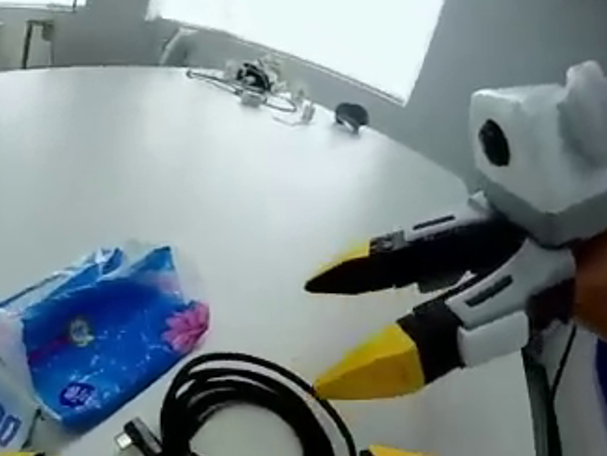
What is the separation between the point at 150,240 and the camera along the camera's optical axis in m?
0.33

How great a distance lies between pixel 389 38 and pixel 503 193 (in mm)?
2083

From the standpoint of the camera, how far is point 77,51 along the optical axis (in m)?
2.43

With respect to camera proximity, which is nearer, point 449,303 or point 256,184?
point 449,303

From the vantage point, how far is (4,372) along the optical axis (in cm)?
13.2

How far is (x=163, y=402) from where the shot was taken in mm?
179

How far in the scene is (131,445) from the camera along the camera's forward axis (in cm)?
16.3

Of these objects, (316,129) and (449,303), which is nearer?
(449,303)

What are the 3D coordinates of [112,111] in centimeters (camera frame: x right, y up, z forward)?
(-33.0, 22.3, 63.2)

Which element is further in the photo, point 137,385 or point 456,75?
point 456,75

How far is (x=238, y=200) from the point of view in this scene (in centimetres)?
47.0

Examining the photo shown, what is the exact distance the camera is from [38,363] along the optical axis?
16.2 cm

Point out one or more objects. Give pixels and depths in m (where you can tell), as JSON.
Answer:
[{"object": "blue tissue pack", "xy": [99, 329], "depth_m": 0.208}, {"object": "white table", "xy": [118, 157], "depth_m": 0.459}, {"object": "coiled black cable", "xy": [253, 372]}]

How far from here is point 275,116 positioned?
41.38 inches

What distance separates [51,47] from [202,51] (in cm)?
127.1

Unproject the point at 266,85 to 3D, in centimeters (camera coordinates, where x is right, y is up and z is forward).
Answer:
(-12.7, 58.5, 153.6)

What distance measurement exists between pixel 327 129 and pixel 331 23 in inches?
48.06

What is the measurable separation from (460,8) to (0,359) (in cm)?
223.6
